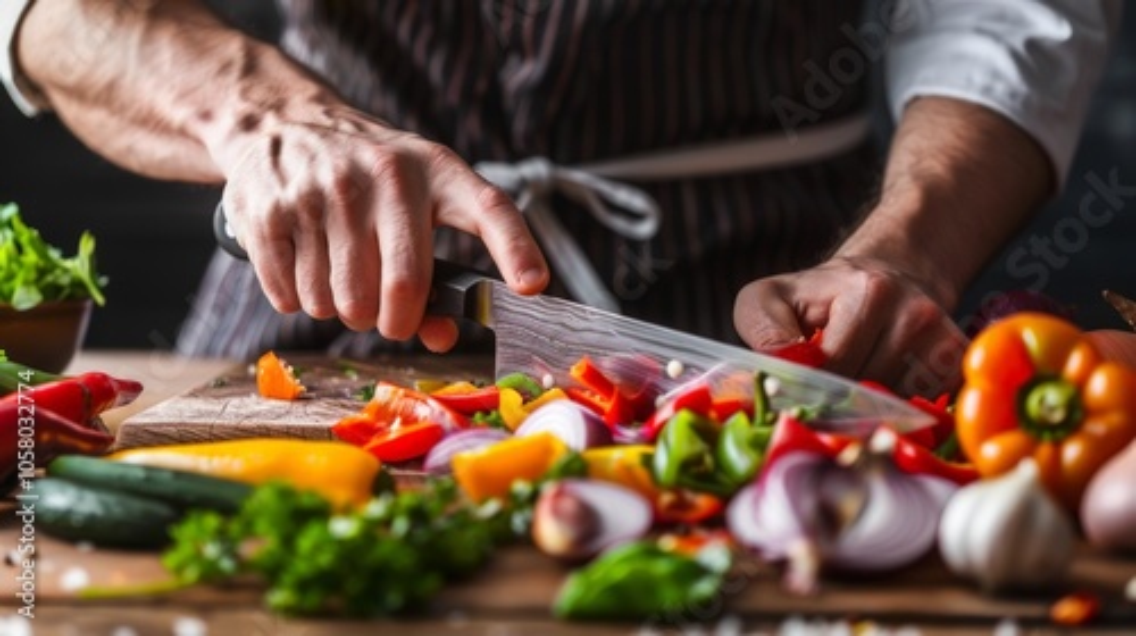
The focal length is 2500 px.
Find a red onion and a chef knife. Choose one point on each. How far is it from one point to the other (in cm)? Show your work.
Red onion: pixel (837, 516), depth ≈ 92.9 cm
Chef knife: pixel (637, 350), depth ≈ 118.8 cm
Gap in the image plane ≈ 8.9 cm
Depth gap = 118.8 − 92.9 = 25.9 cm
Distance = √(gap in the image plane² + depth gap²) = √(8.9² + 25.9²) = 27.4 cm
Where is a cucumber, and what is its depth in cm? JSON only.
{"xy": [153, 482], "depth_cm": 99.4}
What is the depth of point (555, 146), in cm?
150.0
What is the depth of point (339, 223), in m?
1.217
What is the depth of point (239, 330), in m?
1.562
